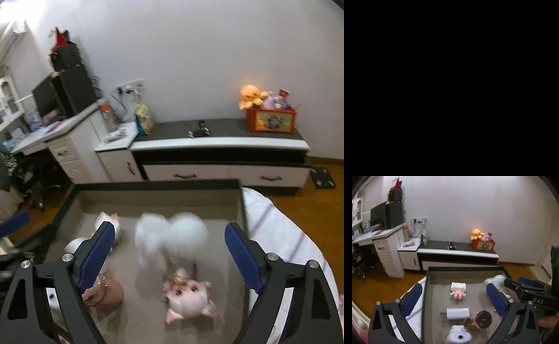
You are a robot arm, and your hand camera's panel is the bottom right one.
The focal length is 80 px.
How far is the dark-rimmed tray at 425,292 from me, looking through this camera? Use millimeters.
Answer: about 169 millimeters
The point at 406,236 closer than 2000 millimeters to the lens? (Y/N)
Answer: Y
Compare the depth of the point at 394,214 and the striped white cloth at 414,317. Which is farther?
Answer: the point at 394,214
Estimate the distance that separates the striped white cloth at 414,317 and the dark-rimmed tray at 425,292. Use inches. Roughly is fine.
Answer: about 3 inches
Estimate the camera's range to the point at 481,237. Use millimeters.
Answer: about 1035 millimeters
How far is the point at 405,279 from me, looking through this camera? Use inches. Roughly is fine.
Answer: about 41 inches
